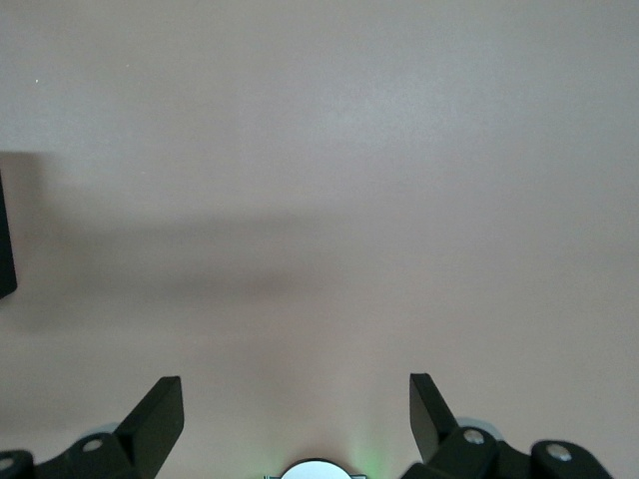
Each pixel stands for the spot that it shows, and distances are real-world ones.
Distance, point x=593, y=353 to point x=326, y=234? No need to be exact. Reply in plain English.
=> Point x=593, y=353 and point x=326, y=234 sit about 50 centimetres from each other.
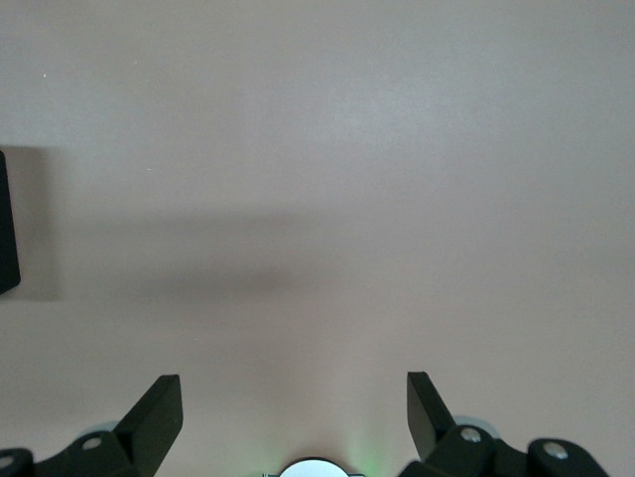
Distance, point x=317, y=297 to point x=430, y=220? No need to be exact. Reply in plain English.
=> Point x=317, y=297 and point x=430, y=220 sit about 22 centimetres from each other.
